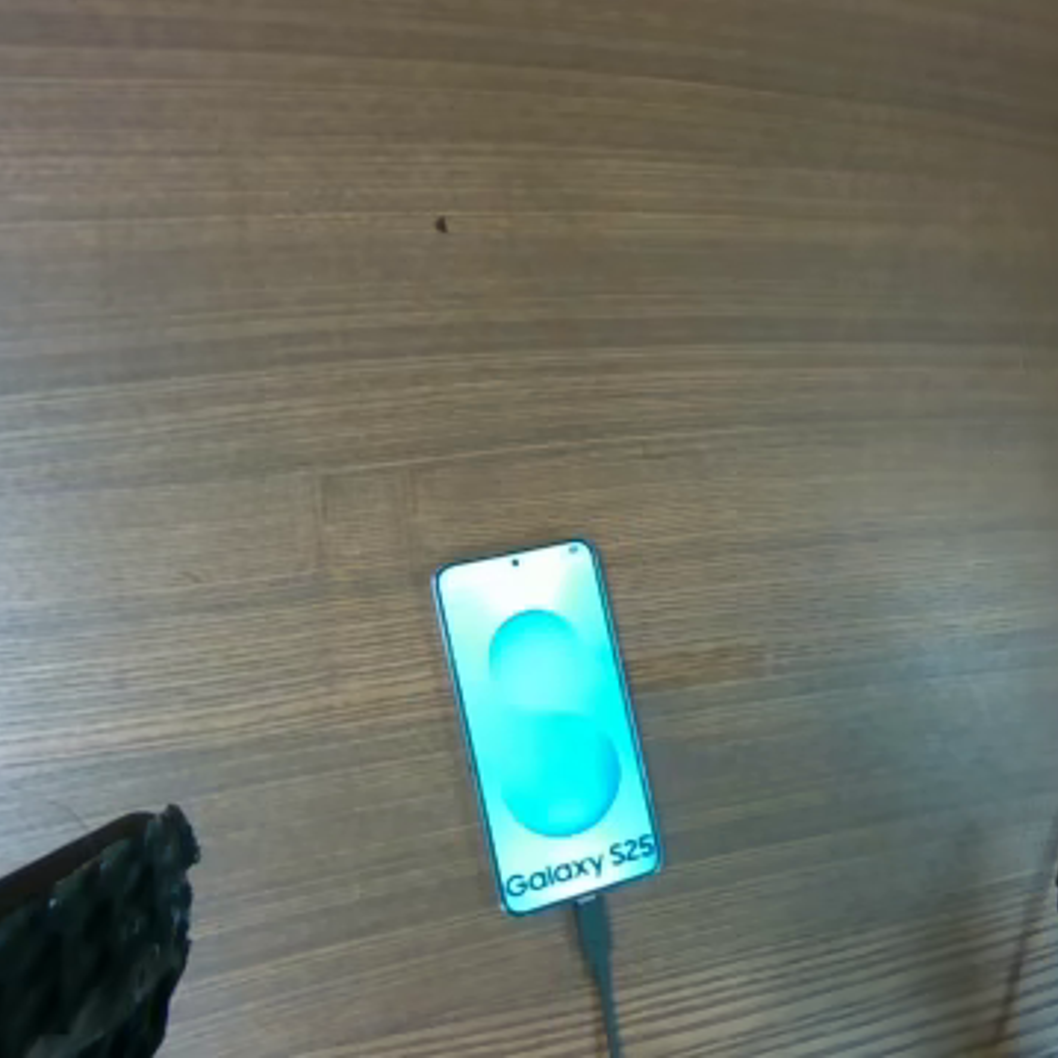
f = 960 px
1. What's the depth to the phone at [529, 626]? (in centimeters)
39.9 centimetres.
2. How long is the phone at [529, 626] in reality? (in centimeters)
14.3 centimetres.
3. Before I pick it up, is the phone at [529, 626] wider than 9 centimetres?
No.
